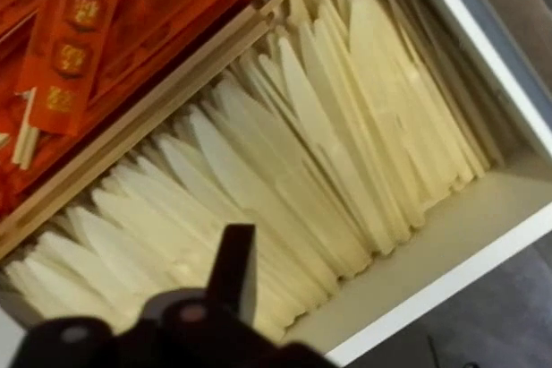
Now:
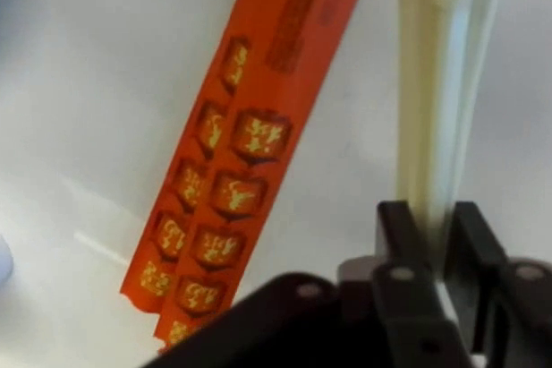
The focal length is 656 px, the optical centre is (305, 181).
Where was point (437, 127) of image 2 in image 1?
out of view
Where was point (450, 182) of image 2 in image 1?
out of view
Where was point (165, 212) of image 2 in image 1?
out of view
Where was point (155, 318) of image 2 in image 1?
out of view
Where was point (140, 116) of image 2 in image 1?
out of view
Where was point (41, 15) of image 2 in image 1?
out of view
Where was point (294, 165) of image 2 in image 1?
out of view
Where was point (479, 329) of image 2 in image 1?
on the gripper
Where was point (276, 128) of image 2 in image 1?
out of view
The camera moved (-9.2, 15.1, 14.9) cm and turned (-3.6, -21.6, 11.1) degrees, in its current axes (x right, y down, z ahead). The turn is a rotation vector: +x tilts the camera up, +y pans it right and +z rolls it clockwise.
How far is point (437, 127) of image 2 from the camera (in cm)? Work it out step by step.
In image 1: out of view, so can't triangulate
Depth by eye ≈ 15.8 cm
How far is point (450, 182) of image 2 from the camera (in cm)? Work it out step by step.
In image 1: out of view, so can't triangulate
Depth by eye ≈ 16.2 cm
